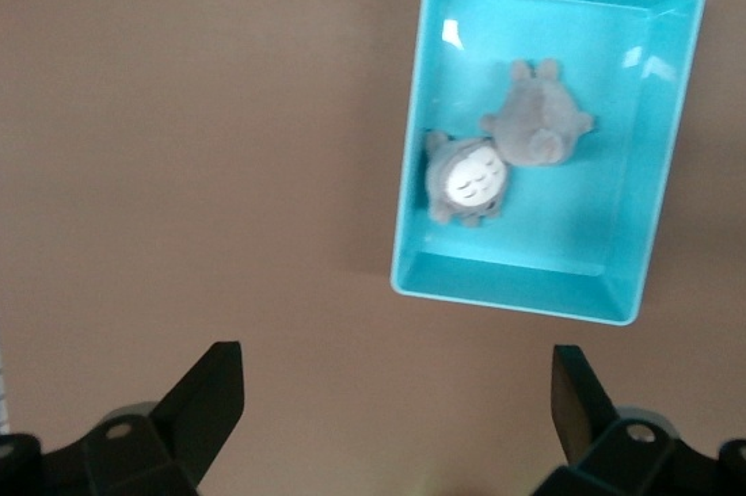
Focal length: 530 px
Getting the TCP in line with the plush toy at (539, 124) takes 107mm to the right and 82mm up.
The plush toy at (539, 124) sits 468mm from the camera.
